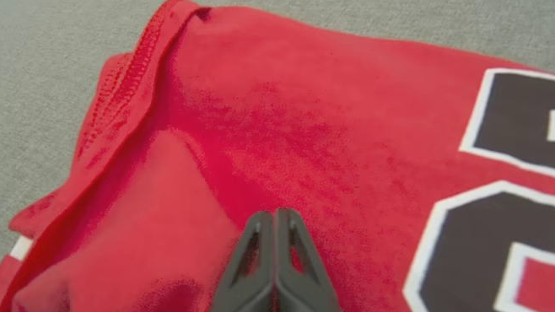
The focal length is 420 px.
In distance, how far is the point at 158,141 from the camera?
0.460ft

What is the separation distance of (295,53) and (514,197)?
7.9cm

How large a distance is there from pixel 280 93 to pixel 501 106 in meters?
0.063

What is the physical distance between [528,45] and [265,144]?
5.30 inches

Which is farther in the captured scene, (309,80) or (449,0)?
(449,0)

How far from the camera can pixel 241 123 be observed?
13.4 centimetres

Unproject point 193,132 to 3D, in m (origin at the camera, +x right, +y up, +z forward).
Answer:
(-0.028, 0.008, 0.142)

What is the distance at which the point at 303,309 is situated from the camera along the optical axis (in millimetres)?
72

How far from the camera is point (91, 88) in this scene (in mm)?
247

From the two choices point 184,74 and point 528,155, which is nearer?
point 528,155

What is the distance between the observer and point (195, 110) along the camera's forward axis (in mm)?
143

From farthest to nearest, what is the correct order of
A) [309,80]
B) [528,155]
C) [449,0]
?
[449,0]
[309,80]
[528,155]

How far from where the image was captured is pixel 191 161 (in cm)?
12.9

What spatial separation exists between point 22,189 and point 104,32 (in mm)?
139

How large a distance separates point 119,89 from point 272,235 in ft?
0.308

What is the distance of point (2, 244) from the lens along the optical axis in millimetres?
182

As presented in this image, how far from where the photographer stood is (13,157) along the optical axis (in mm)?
221

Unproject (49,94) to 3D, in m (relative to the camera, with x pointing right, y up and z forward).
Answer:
(-0.141, 0.038, 0.255)

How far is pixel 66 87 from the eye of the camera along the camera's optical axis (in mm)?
255

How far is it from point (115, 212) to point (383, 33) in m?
0.159

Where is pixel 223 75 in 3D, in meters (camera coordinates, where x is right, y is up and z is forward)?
(-0.018, 0.027, 0.143)

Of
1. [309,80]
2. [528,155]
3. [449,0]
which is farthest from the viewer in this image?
[449,0]
